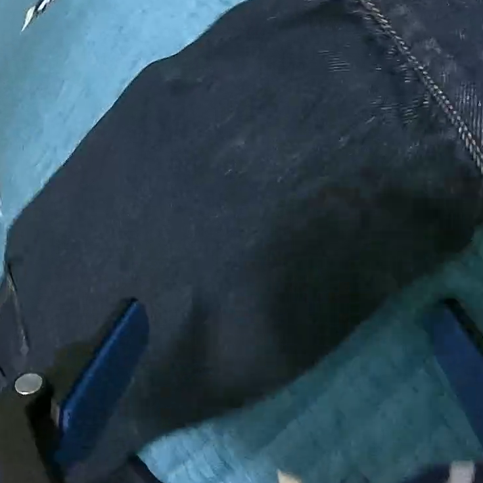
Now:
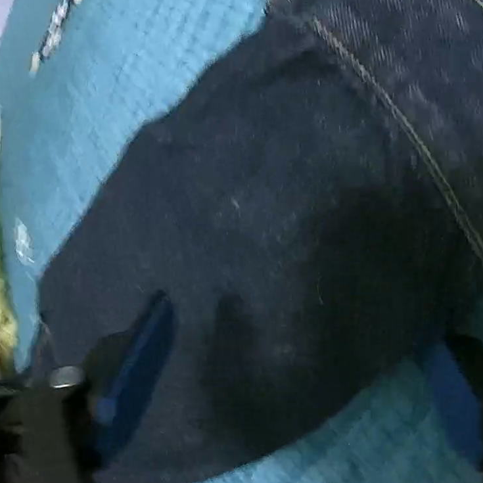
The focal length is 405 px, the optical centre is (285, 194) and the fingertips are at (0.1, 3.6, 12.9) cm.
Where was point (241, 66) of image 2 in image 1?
[263, 11]
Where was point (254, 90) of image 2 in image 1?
[273, 33]
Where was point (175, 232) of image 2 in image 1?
[169, 173]
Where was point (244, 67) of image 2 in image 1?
[266, 12]
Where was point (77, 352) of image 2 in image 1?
[42, 302]
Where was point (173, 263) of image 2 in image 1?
[163, 202]
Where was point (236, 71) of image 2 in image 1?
[258, 15]
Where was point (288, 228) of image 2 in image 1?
[293, 166]
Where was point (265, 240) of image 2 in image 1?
[267, 179]
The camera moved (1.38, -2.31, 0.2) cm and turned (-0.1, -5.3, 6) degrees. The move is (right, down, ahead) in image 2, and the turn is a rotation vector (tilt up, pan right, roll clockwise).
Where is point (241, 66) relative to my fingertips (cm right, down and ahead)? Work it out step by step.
Same point in image 1: (263, 11)
Lens distortion: too large to triangulate
Depth by eye ≈ 14.6 cm
Right of the camera ≈ -1.6 cm
Down from the camera ≈ -4.8 cm
From the fingertips = (right, down, depth) - fingertips = (-1.6, -4.8, 14.6) - (0.1, 3.6, 12.9) = (-1.7, -8.4, 1.7) cm
Between the fingers? no
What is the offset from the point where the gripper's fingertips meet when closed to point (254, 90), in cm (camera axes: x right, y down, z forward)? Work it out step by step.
Same point in image 1: (273, 33)
Lens distortion: too large to triangulate
Depth by eye ≈ 13.9 cm
Right of the camera = (x - centre x) · depth / focal length = (254 - 285) · 13.9 / 405 = -1.1 cm
Down from the camera = (y - centre y) · depth / focal length = (90 - 194) · 13.9 / 405 = -3.6 cm
From the fingertips = (right, down, depth) - fingertips = (-1.1, -3.6, 13.9) - (0.1, 3.6, 12.9) = (-1.2, -7.2, 1.0) cm
Between the fingers? no
